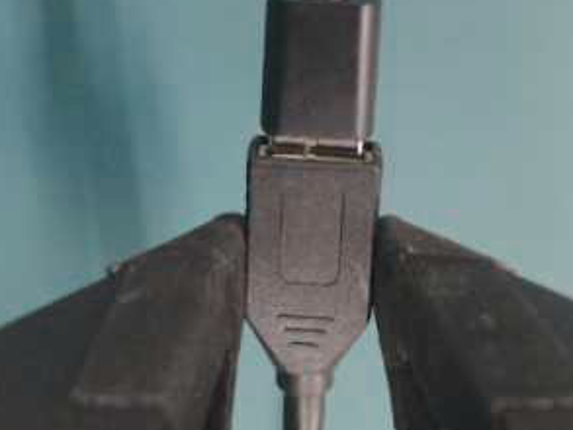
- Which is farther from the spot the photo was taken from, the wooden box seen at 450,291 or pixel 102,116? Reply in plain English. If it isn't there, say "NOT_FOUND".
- NOT_FOUND
